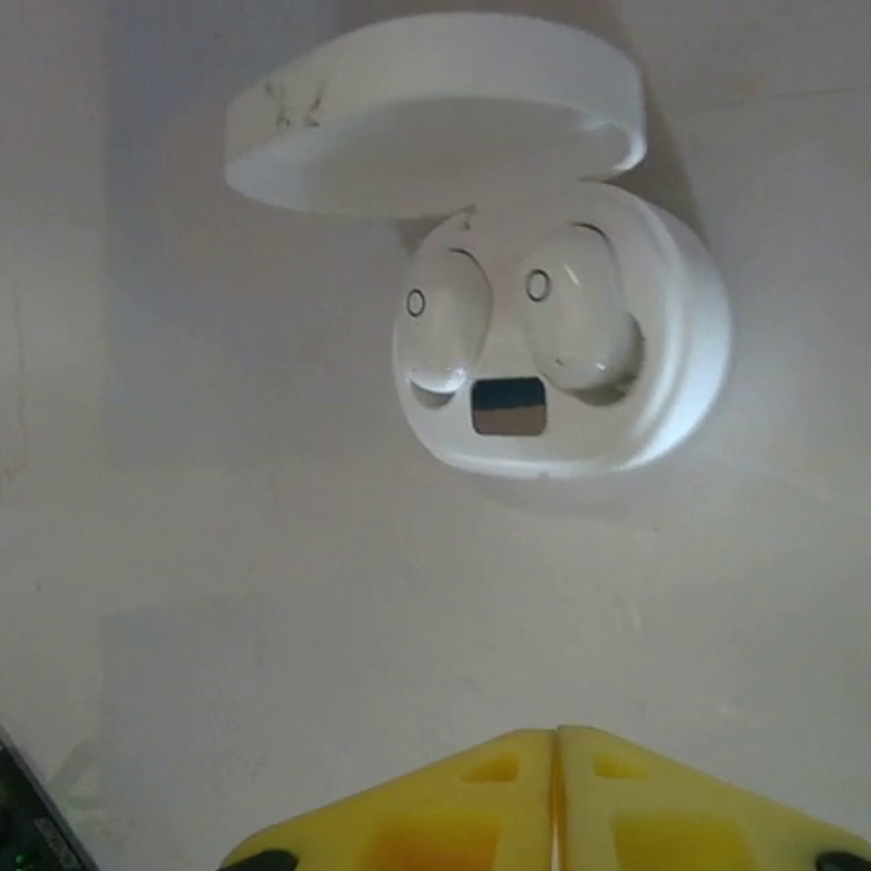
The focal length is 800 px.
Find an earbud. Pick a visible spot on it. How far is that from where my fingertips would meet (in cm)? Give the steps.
Where the fingertips would meet: pixel (557, 769), depth ~ 9.4 cm
Earbud: pixel (443, 314), depth ~ 12.2 cm
Ahead = object depth - fingertip depth = 12.2 - 9.4 = 2.8 cm
Right of the fingertips ~ -1.7 cm
Down from the fingertips ~ -6.0 cm
Straight-line distance = sqrt(ahead**2 + right**2 + down**2) = sqrt(2.8**2 + (-1.7)**2 + (-6.0)**2) = 6.8 cm
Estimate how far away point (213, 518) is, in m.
0.225
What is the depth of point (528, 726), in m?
0.145
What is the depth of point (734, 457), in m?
0.112
